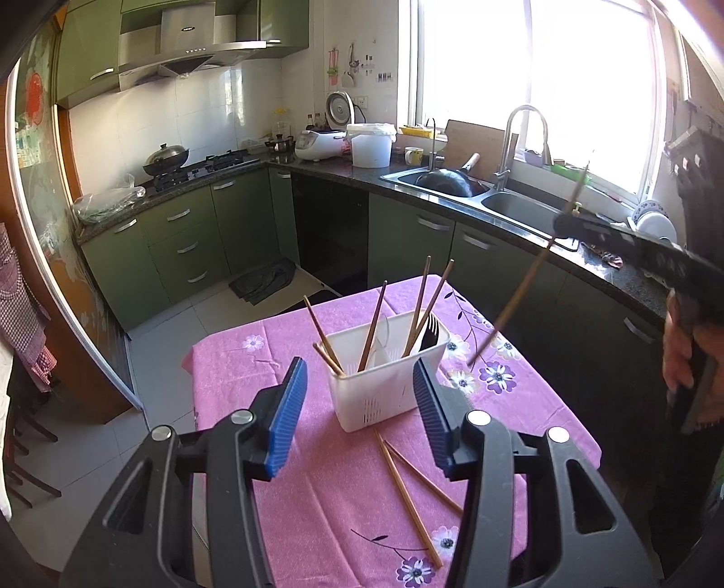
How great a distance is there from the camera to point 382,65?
1.230m

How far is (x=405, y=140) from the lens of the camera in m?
1.394

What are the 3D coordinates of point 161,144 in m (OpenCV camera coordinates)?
(-1.289, -0.994, 1.271)

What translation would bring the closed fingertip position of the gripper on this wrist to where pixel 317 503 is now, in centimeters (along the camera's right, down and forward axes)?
(-5.4, 23.4, 15.6)

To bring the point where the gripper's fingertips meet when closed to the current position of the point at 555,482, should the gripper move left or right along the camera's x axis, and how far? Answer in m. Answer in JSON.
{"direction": "right", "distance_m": 0.054}

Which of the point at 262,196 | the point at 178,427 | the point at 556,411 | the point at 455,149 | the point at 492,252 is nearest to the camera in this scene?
the point at 556,411

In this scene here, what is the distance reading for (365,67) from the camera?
130.2 cm

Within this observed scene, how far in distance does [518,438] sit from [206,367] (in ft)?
1.689

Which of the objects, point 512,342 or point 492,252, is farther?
point 512,342

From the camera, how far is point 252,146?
5.965ft

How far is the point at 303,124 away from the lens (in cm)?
178.9

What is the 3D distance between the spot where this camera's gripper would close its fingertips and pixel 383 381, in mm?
181

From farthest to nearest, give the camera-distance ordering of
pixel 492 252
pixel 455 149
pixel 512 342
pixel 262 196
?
pixel 262 196 > pixel 455 149 > pixel 512 342 > pixel 492 252

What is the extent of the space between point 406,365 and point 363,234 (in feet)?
3.304

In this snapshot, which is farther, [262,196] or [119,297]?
[262,196]

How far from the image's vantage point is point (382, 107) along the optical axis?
1402 millimetres

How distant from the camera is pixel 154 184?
1.334 meters

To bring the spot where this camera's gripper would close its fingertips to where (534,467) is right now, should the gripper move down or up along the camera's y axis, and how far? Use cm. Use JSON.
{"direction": "down", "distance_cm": 2.0}

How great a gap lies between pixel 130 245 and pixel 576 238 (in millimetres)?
1767

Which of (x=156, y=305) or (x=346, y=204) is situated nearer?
(x=346, y=204)

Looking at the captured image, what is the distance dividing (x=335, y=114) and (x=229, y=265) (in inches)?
47.28

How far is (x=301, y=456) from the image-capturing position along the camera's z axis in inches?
13.42

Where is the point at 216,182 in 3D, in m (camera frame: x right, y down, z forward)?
(-0.836, -0.672, 1.381)

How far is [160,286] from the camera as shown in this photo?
1414mm

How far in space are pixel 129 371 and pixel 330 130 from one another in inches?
70.87

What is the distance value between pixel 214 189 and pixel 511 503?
1.753m

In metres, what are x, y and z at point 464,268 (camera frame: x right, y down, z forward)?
(0.364, -0.098, 0.915)
